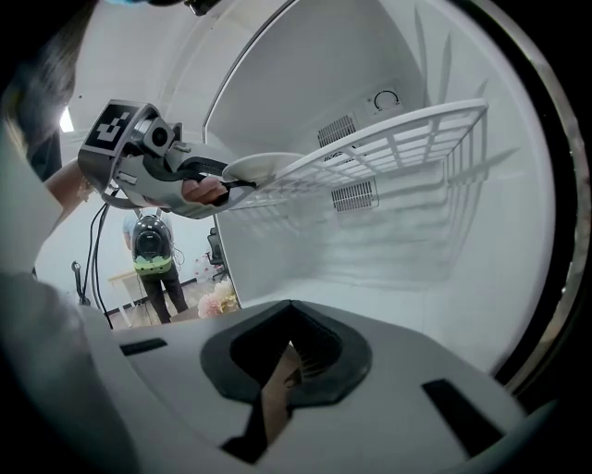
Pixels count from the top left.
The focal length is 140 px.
Which one is deeper in the image, the plate at (264, 167) or the point at (370, 249)?
A: the plate at (264, 167)
B: the point at (370, 249)
B

Does the point at (335, 130) fall at a range of less than 40 centimetres from the camera?
A: Yes
B: No
A

Identify the one closer to the camera: the point at (193, 272) or the point at (255, 248).
A: the point at (255, 248)
B: the point at (193, 272)
A

Which is further off, the point at (351, 294) or the point at (339, 318)?
A: the point at (339, 318)
B: the point at (351, 294)
B

Report the depth value at the point at (376, 210).
A: 12.6 centimetres
B: 24.7 centimetres
C: 3.3 centimetres
D: 6.4 centimetres
B

Next, the distance between the point at (193, 272) and the plate at (264, 167).
A: 978.8 centimetres
B: 611.6 centimetres
C: 382.1 centimetres
D: 238.7 centimetres
C

Determine the distance from the point at (255, 248) to the point at (351, 294).
A: 10.7 centimetres
B: 22.0 centimetres
B

